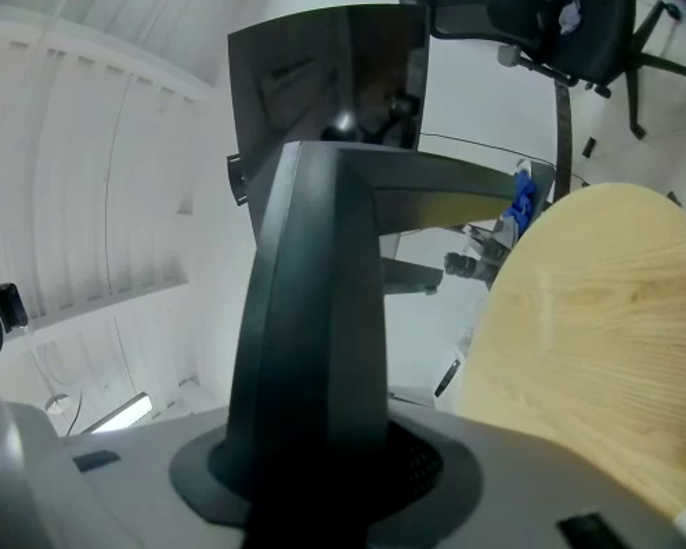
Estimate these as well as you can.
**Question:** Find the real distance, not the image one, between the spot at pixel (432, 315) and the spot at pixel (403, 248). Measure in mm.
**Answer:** I'd say 424mm.

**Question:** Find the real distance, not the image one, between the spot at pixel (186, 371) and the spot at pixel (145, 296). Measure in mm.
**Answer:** I'd say 1164mm.

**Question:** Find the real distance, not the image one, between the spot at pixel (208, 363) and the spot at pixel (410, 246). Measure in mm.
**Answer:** I'd say 2153mm.

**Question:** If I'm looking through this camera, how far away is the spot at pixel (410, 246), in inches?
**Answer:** Maybe 44.0in.

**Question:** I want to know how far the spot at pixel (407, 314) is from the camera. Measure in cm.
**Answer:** That's 118.3cm.

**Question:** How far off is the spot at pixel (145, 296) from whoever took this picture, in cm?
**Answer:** Approximately 121.0cm.

